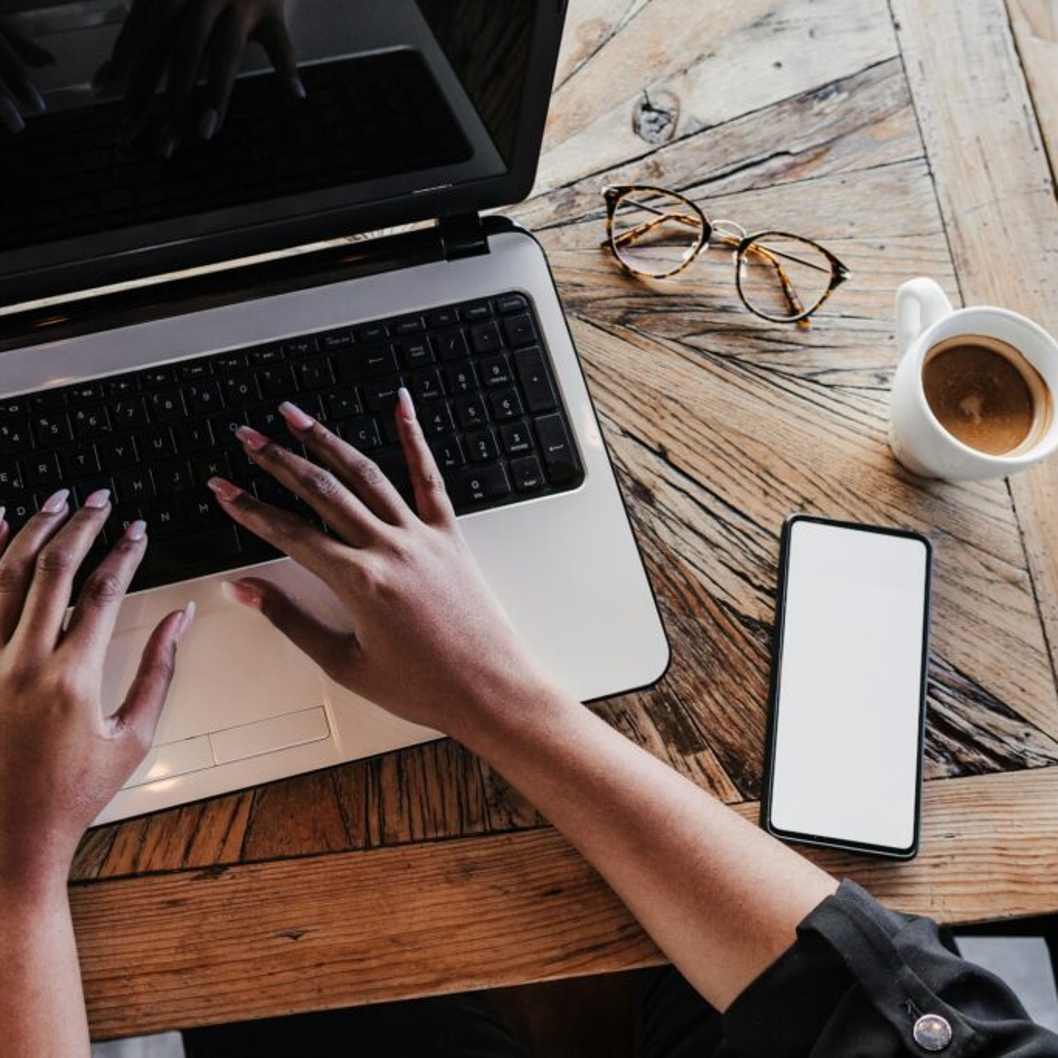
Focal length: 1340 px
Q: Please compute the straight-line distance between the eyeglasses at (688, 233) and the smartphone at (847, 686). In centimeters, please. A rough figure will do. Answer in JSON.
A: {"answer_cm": 25}
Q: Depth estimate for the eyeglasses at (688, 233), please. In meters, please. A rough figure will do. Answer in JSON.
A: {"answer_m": 0.70}
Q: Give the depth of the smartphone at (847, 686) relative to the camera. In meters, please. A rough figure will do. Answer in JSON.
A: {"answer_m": 0.63}
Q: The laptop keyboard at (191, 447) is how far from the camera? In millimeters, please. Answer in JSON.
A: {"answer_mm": 624}
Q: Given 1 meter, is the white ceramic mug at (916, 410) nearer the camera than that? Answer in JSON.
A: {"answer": true}
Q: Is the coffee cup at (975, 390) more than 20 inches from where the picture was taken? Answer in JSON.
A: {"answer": true}
